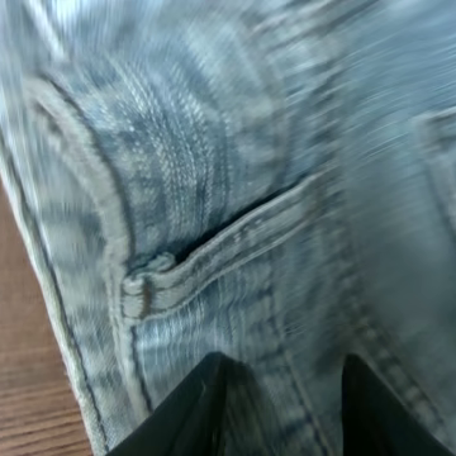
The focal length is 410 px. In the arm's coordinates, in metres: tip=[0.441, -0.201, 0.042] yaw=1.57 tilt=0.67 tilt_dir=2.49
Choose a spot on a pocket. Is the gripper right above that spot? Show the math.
Pocket: pixel (166, 283)
Where the gripper would land: (229, 340)
Gap right in the picture ≈ -0.021 m
Gap up in the picture ≈ 0.019 m
Picture right, in the arm's axes = (cos(yaw), sin(yaw)) = (cos(1.57), sin(1.57)) = (0.001, 1.000)
Picture up, in the arm's axes = (-sin(yaw), cos(yaw)) = (-1.000, 0.001)
Move = gap right * picture right + gap up * picture up = -0.021 * (0.001, 1.000) + 0.019 * (-1.000, 0.001) = (-0.019, -0.021) m
New position = tip + move = (0.441, -0.201) + (-0.019, -0.021) = (0.422, -0.222) m
Length of the move = sqrt((-0.019)^2 + (-0.021)^2) = 0.028 m
Lined up (within 0.02 m)? 0.028 >= 0.02, so no
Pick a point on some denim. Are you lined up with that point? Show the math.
Denim: pixel (324, 179)
Where the gripper would land: (229, 340)
Gap right in the picture ≈ 0.034 m
Gap up in the picture ≈ 0.055 m
Picture right, in the arm's axes = (cos(yaw), sin(yaw)) = (cos(1.57), sin(1.57)) = (0.001, 1.000)
Picture up, in the arm's axes = (-sin(yaw), cos(yaw)) = (-1.000, 0.001)
Move = gap right * picture right + gap up * picture up = 0.034 * (0.001, 1.000) + 0.055 * (-1.000, 0.001) = (-0.055, 0.034) m
New position = tip + move = (0.441, -0.201) + (-0.055, 0.034) = (0.386, -0.167) m
Length of the move = sqrt((-0.055)^2 + 0.034^2) = 0.065 m
Lined up (within 0.02 m)? 0.065 >= 0.02, so no
